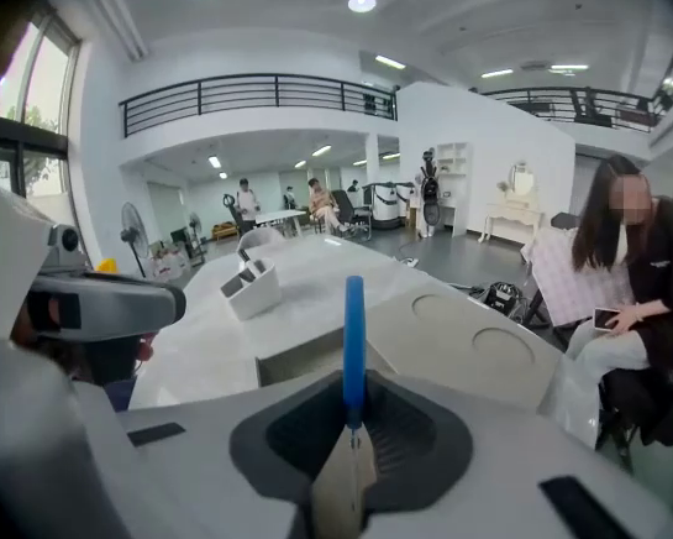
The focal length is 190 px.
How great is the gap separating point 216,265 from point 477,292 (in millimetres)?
1917

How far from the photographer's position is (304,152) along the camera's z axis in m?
5.094

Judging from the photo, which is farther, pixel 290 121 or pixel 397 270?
pixel 290 121

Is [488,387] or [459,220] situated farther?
[459,220]

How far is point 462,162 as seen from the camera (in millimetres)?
2769

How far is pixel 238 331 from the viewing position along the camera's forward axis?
0.330 m

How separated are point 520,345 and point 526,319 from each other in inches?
52.17

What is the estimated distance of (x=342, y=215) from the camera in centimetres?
309.1

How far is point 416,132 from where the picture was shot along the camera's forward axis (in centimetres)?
347.1

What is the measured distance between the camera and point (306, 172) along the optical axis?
5.770 m

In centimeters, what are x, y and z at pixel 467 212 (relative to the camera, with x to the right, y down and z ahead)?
(254.0, -117.5, 304.1)

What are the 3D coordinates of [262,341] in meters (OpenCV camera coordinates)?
(-0.130, 0.123, 0.301)

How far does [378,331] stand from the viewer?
0.225 metres

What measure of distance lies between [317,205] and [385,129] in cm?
273.0

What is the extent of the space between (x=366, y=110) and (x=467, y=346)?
5.739 meters

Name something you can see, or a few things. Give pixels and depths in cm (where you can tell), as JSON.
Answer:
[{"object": "blue handle", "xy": [353, 335]}, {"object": "container", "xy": [250, 291], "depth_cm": 35.2}]

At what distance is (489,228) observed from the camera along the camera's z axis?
267.7 centimetres

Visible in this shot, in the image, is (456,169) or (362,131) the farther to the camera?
(362,131)
